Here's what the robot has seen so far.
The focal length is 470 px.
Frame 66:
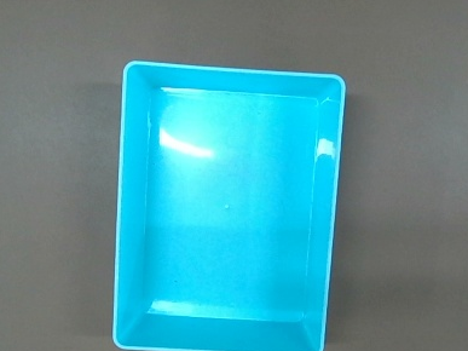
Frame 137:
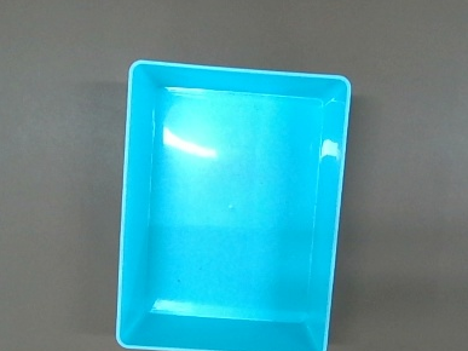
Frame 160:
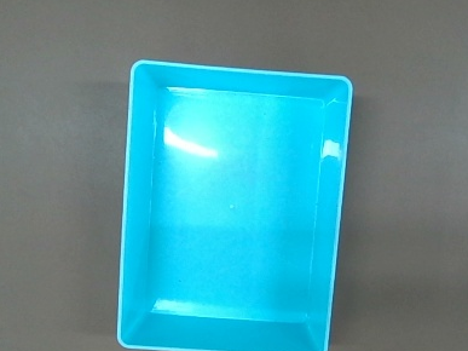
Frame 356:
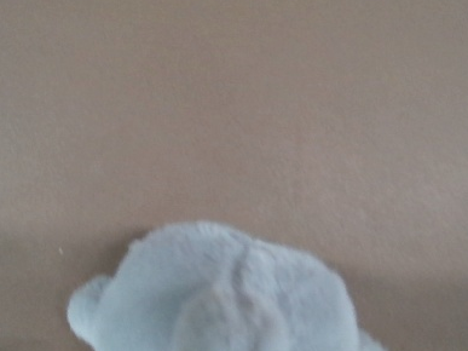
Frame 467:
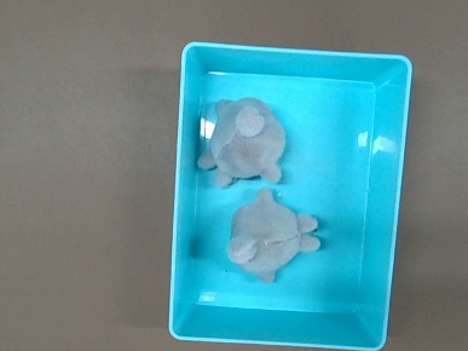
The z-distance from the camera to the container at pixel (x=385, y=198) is 533mm.
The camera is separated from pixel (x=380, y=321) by 512mm.
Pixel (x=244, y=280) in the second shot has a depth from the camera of 623mm.
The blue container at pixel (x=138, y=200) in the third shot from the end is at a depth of 568mm.
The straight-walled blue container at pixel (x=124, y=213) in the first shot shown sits 539mm from the camera.
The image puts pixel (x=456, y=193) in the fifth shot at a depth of 594mm.
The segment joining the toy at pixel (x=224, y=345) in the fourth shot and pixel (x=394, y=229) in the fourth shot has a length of 96mm.
